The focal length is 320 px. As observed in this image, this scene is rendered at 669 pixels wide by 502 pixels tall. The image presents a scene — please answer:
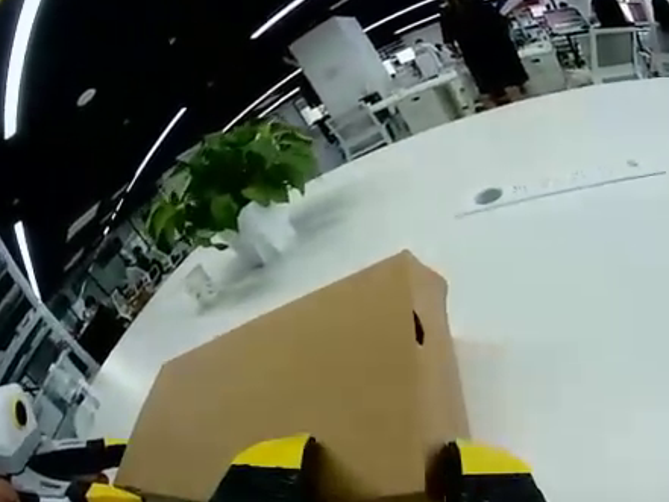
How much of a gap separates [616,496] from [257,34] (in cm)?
473.4

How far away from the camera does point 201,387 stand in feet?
0.677

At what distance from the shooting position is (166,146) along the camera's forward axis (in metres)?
5.370

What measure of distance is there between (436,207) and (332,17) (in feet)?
18.166

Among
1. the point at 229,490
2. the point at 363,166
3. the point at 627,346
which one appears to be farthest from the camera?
the point at 363,166

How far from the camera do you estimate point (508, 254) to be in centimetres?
28.5

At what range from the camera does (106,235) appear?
16.608 ft

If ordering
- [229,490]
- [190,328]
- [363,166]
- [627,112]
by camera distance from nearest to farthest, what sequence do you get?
[229,490]
[627,112]
[190,328]
[363,166]

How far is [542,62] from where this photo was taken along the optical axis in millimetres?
2047

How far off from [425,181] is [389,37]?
21.193 feet

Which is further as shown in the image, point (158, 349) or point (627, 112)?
point (158, 349)

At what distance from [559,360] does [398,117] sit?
3.458 meters

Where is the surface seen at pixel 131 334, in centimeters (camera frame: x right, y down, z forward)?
(-88.1, 31.7, 114.0)

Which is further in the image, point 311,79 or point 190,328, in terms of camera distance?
point 311,79

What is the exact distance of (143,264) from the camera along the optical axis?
17.068 feet

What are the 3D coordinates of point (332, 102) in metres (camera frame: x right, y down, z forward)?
(-0.094, -2.584, 5.156)

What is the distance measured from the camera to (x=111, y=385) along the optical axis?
77.0 centimetres

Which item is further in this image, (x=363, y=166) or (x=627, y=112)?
(x=363, y=166)

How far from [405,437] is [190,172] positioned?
559mm

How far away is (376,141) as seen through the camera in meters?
3.209

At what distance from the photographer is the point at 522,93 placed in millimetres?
2197

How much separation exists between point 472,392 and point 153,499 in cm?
24.5

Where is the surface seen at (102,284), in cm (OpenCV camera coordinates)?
(-434.6, 44.3, 480.9)
